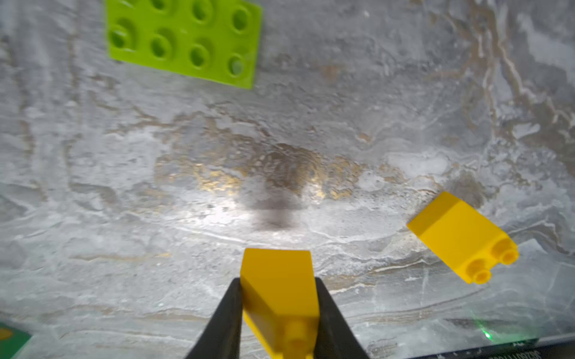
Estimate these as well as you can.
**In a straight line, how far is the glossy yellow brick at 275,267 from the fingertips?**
1.6 cm.

